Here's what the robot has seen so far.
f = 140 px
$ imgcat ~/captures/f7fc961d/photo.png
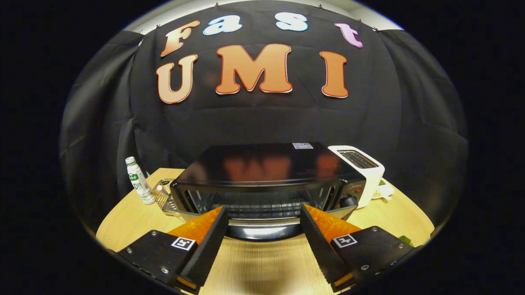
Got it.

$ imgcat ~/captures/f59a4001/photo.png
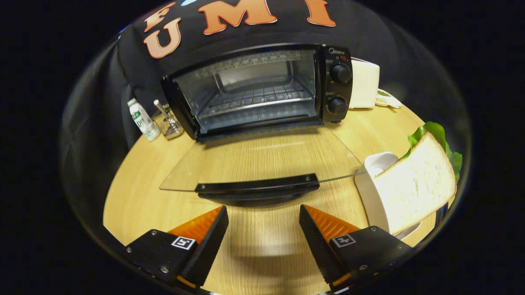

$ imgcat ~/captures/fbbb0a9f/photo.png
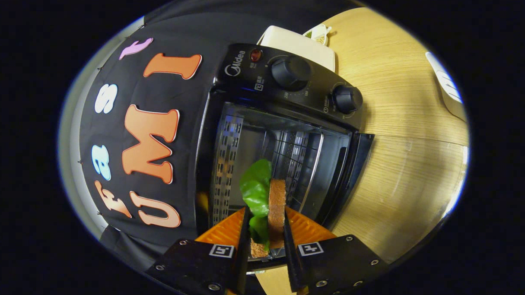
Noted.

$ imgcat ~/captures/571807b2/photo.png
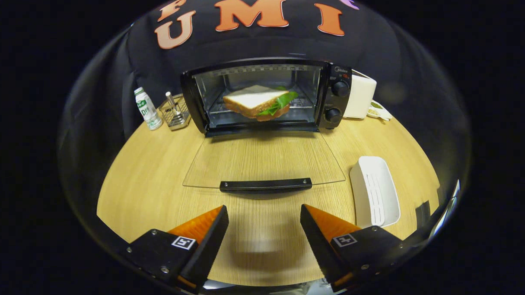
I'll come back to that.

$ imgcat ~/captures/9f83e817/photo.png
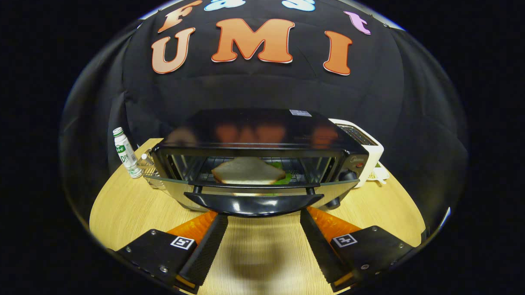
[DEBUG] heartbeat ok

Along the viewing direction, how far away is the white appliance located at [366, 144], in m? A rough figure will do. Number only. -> 0.27
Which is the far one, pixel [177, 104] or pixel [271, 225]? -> pixel [177, 104]
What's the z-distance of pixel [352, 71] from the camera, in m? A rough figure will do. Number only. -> 0.49
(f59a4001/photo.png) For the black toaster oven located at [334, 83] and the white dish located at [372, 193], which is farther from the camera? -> black toaster oven
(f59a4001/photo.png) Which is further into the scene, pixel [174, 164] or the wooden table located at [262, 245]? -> pixel [174, 164]
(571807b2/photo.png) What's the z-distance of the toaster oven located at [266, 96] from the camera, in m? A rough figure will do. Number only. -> 0.26
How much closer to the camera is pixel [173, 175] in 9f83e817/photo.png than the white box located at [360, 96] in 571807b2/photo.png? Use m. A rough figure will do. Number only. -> 0.11
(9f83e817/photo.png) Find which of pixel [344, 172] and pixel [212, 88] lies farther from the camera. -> pixel [212, 88]
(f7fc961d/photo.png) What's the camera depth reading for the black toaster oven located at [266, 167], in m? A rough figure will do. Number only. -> 0.23
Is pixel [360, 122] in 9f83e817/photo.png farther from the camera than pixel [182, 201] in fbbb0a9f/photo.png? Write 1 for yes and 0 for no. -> 1
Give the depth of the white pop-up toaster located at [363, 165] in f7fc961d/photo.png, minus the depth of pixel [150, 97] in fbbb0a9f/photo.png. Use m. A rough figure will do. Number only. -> -0.14
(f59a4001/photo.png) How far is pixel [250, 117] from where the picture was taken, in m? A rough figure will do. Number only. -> 0.29
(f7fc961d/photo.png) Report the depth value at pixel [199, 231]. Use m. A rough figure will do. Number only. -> 0.09
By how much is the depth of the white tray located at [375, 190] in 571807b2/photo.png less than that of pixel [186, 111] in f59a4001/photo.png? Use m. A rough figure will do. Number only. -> 0.09
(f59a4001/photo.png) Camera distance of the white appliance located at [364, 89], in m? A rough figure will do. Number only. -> 0.27
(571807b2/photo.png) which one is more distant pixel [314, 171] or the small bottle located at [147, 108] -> small bottle located at [147, 108]
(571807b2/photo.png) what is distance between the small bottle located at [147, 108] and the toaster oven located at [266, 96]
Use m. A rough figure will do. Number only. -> 0.39
